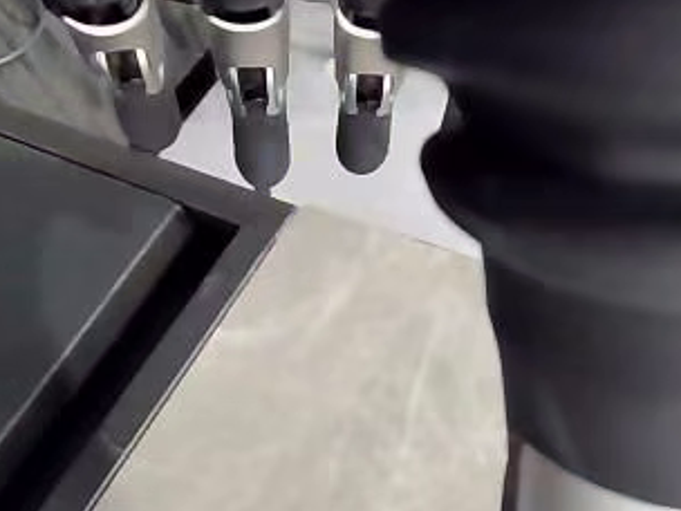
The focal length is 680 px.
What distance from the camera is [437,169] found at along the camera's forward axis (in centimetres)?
6.9

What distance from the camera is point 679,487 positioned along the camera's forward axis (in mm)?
65

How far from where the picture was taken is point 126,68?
0.481 ft

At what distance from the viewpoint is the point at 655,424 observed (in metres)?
0.06

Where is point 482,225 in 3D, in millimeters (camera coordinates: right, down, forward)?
(14, -3, 63)

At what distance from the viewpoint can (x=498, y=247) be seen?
63mm

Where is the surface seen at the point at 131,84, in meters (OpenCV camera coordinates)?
(-0.047, -0.039, 0.152)

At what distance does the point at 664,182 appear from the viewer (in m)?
0.05

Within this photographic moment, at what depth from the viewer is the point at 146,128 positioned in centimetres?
17.0

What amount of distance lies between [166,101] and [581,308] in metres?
0.13

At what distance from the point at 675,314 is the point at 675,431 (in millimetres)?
13

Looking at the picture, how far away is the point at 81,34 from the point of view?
0.437 ft

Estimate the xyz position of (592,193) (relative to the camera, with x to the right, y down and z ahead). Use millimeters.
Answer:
(21, -5, 56)

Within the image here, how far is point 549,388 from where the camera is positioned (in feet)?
0.23
